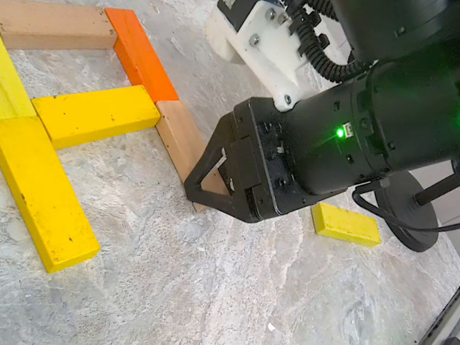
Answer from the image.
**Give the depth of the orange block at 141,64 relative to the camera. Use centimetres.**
32.4 centimetres.

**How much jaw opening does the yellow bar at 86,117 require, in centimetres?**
3.2 centimetres.

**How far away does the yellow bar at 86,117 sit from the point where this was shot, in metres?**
0.270 metres.

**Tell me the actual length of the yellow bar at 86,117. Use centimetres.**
8.4 centimetres.

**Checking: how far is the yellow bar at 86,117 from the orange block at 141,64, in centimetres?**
7.9 centimetres.

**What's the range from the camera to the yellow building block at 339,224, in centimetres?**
40.0 centimetres.

